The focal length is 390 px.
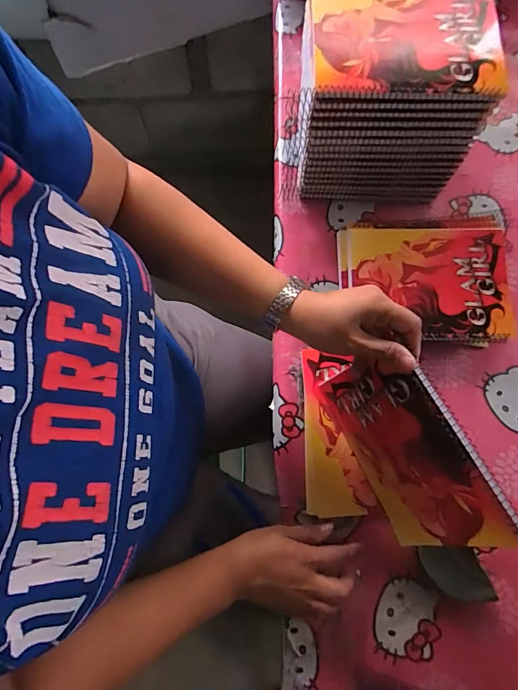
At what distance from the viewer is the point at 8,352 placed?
0.197m

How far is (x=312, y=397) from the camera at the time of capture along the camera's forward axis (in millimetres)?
485

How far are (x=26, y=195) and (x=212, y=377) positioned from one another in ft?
1.197

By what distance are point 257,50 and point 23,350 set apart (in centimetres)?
111.7

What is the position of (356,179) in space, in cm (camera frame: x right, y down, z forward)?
(13.1, -22.1, 52.7)

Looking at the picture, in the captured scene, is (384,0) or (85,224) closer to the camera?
(85,224)

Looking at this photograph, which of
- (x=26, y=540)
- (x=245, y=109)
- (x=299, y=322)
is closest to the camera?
(x=26, y=540)

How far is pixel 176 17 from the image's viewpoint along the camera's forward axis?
0.866m

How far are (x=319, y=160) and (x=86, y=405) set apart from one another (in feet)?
1.362

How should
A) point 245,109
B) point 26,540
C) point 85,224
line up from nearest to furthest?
point 26,540
point 85,224
point 245,109

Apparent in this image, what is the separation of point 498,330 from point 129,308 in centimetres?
44.1

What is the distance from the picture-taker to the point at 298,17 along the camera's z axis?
0.651 m

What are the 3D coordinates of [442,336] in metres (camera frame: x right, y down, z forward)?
(0.225, -0.011, 0.486)

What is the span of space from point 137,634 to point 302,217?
1.724 feet

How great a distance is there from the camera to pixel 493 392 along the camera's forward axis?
1.656 ft

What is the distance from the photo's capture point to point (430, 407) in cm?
35.1

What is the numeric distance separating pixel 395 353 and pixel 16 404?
11.32 inches

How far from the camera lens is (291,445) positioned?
48.1 centimetres

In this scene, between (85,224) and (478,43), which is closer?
(85,224)

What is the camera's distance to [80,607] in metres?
0.214

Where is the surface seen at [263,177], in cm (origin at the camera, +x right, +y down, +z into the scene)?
(1.3, -51.0, 119.1)

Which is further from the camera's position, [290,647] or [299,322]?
[290,647]

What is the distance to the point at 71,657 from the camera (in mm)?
315
